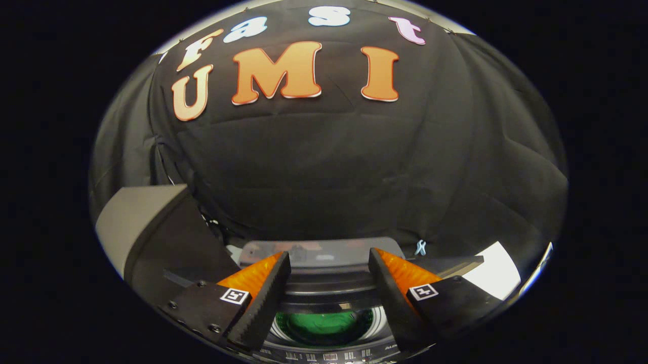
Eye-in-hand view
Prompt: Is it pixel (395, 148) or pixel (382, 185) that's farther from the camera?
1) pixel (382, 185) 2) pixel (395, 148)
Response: 1) pixel (382, 185)

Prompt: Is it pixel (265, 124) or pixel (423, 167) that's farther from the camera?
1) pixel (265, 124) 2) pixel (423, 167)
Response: 2) pixel (423, 167)

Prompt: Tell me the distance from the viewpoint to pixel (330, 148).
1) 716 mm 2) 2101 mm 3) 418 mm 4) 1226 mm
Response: 1) 716 mm

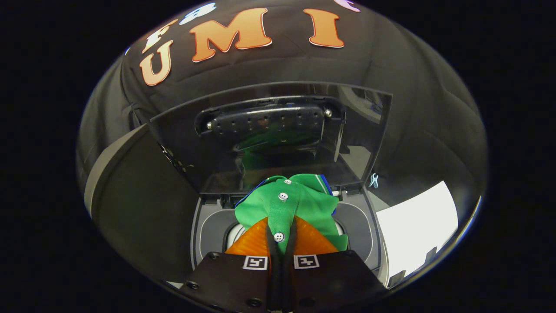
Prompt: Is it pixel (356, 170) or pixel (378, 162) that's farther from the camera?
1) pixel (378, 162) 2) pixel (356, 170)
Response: 1) pixel (378, 162)

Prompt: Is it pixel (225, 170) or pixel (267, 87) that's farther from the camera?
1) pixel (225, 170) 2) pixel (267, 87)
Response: 1) pixel (225, 170)

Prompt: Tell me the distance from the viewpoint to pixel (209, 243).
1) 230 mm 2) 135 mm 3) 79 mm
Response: 1) 230 mm

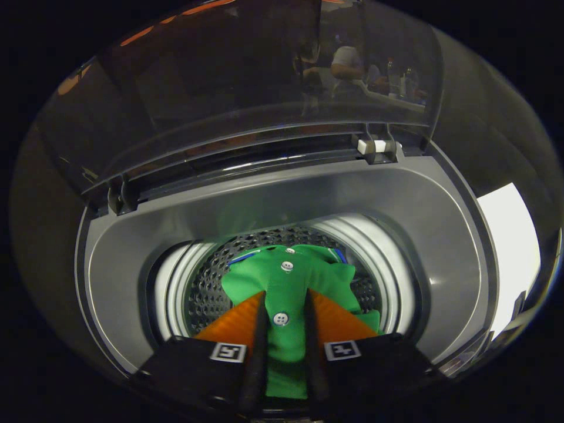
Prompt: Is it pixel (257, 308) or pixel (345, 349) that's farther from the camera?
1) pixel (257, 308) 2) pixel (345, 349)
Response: 1) pixel (257, 308)

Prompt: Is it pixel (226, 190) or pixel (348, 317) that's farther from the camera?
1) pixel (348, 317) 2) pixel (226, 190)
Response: 2) pixel (226, 190)

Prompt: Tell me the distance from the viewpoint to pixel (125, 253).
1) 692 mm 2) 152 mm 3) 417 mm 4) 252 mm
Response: 2) 152 mm

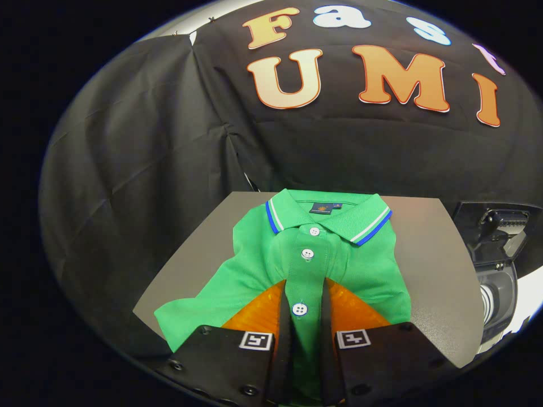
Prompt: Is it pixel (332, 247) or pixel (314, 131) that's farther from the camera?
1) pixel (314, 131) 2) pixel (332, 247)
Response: 1) pixel (314, 131)

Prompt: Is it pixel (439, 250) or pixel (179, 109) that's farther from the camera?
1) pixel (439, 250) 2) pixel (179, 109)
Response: 2) pixel (179, 109)

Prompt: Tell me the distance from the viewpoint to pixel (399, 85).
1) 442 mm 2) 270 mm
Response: 1) 442 mm

